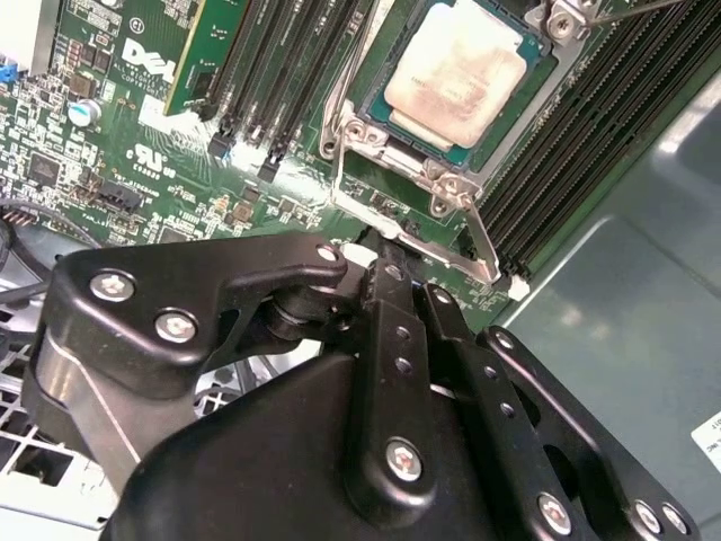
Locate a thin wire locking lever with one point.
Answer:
(439, 249)

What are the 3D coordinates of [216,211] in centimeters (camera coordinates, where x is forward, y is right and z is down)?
(20.0, -6.3, -2.6)

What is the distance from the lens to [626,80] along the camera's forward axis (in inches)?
6.82

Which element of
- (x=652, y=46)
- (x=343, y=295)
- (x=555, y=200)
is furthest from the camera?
(x=555, y=200)

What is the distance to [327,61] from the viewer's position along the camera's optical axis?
6.58 inches

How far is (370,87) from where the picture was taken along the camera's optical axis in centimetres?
17.1

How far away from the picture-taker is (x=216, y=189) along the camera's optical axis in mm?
195

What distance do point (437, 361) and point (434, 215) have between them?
108 mm

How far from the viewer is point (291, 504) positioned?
5.5cm

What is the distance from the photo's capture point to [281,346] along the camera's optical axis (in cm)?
10.8

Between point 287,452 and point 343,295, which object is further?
point 343,295

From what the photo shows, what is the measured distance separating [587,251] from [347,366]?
0.523ft

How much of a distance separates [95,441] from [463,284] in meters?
0.185

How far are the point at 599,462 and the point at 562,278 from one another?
131 mm

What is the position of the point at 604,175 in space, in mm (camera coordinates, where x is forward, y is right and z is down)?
(193, 107, -41)

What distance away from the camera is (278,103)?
0.571ft

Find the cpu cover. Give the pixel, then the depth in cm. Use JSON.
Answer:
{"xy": [352, 133], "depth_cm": 17.7}

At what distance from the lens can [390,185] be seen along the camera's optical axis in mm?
196
